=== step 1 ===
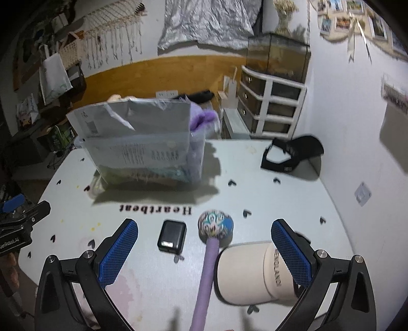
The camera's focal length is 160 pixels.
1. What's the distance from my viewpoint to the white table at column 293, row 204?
42.9cm
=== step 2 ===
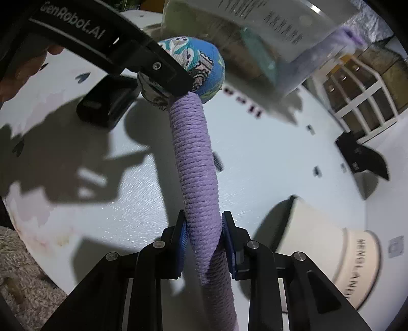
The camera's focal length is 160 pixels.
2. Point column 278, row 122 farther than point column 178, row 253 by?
18.1cm
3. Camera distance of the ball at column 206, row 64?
8.5cm
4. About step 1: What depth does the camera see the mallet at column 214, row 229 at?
31.3cm
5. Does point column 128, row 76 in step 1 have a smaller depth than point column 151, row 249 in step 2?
No
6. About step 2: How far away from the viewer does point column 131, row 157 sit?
14.9cm
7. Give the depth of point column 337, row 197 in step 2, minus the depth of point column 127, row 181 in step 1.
-19.2cm
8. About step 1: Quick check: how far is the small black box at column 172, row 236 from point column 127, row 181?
22.6cm
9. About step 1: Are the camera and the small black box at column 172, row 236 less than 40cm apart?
Yes
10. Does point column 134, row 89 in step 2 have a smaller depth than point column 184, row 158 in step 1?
Yes
